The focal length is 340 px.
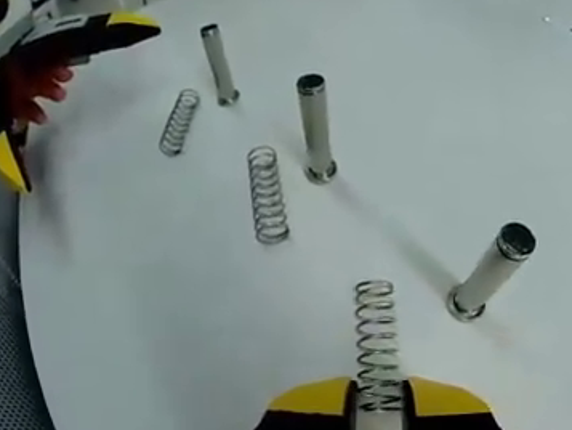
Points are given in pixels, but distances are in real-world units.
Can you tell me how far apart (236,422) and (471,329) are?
105mm

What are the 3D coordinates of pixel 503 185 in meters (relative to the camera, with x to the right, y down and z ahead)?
(0.116, -0.018, 0.155)

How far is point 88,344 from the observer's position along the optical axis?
14.9 centimetres

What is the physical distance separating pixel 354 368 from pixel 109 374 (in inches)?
4.67

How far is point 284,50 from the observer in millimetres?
267

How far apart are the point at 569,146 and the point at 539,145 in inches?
1.05

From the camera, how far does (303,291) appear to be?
0.472 feet

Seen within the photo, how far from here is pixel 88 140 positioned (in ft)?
0.821

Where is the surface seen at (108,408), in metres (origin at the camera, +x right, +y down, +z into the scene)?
(-0.093, 0.088, 0.129)

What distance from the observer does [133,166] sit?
0.706ft

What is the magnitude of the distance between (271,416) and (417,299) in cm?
8.1

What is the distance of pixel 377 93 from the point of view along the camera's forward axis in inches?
8.37

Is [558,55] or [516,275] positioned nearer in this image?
[516,275]

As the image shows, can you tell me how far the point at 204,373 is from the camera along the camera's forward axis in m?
0.131

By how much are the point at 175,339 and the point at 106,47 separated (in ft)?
0.760

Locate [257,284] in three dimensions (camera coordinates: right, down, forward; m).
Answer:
(-0.014, 0.031, 0.150)

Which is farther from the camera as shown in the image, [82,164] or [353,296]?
[82,164]

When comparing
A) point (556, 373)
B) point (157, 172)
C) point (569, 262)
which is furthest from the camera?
point (157, 172)

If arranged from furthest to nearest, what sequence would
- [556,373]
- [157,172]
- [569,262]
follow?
[157,172] > [569,262] > [556,373]

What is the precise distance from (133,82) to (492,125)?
1.013 feet

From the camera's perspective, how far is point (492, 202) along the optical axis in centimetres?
15.0

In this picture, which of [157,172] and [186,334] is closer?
[186,334]

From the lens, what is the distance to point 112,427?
0.123 m
